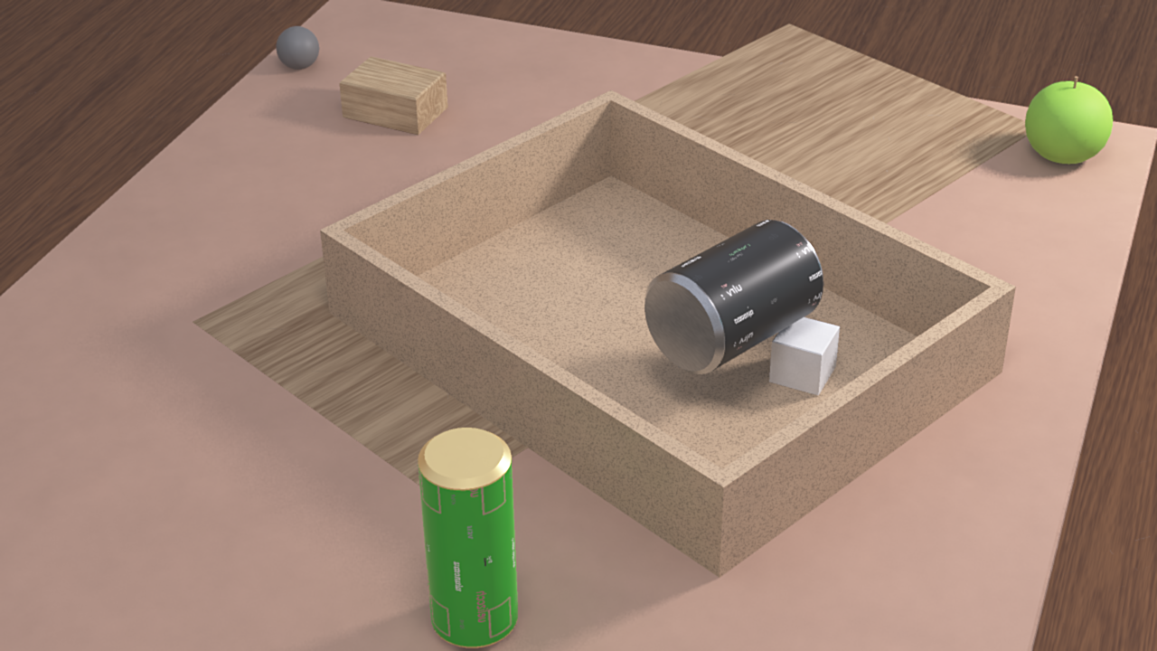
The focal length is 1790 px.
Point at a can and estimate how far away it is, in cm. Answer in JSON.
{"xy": [733, 296], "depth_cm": 119.0}
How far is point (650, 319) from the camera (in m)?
1.228
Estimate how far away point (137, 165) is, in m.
2.938
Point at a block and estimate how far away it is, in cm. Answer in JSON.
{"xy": [393, 95], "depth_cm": 156.1}
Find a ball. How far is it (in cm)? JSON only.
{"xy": [297, 48], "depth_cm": 164.9}
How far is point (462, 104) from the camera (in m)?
1.619
